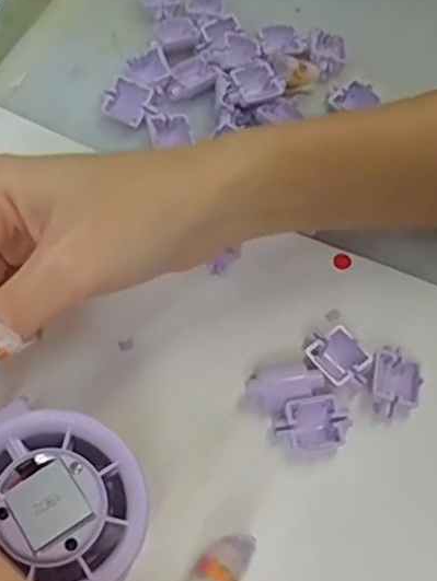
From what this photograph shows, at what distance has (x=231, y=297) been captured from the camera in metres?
0.276

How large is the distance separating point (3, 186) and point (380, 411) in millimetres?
162

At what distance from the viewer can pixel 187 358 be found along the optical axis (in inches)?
10.39

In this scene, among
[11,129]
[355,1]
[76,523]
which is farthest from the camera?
[355,1]

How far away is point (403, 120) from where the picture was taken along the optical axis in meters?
0.244

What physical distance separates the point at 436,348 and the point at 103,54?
0.701 feet

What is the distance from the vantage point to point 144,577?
22.3 cm

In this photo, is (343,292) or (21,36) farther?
(21,36)

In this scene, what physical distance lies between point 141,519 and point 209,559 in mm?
23

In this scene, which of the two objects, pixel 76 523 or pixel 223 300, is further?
pixel 223 300

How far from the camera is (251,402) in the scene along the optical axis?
10.05 inches

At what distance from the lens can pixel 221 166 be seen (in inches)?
8.60

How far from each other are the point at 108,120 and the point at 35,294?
0.145 metres

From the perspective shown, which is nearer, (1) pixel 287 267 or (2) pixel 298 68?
(1) pixel 287 267

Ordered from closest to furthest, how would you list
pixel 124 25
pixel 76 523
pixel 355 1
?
1. pixel 76 523
2. pixel 124 25
3. pixel 355 1

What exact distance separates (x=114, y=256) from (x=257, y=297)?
99 millimetres

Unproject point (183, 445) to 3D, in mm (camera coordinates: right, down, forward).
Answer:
(-14, 62, 248)

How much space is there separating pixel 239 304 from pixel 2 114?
14.5cm

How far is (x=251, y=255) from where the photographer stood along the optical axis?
0.286 meters

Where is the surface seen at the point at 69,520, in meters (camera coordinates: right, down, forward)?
(-0.044, 0.068, 0.180)

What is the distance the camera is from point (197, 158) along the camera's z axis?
0.217 m

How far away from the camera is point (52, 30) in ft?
1.130

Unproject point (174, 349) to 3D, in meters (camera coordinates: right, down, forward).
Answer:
(-0.018, 0.025, 0.265)
